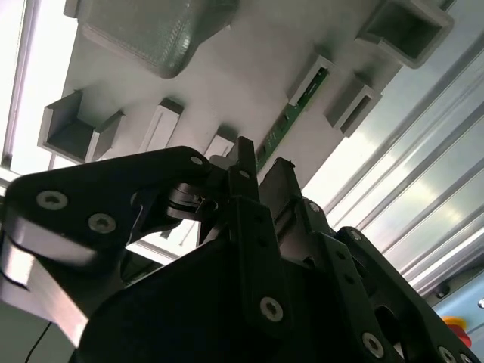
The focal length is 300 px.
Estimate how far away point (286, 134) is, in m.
0.211
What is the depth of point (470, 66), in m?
0.209
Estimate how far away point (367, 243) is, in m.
0.120
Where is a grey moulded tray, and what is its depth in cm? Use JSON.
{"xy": [68, 136], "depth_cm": 22.4}
